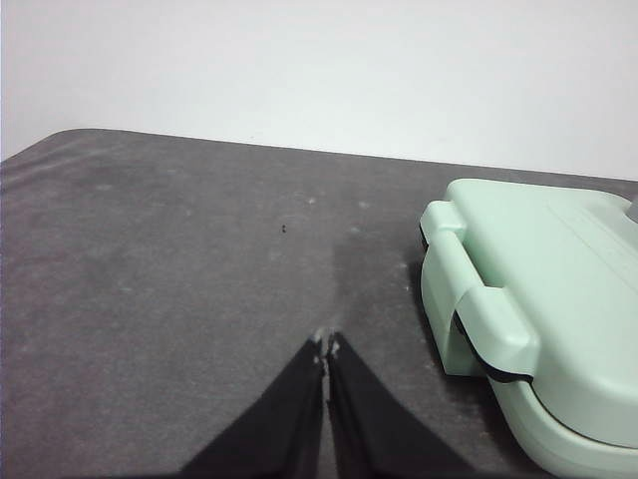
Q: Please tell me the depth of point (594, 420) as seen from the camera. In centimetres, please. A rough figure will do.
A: 20
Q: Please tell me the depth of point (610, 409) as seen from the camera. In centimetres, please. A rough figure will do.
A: 19
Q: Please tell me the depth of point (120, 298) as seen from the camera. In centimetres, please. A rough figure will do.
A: 34
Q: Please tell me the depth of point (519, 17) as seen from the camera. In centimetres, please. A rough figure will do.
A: 63
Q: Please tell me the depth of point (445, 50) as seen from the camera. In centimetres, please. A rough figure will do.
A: 65
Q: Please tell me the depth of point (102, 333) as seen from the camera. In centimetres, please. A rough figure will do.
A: 31
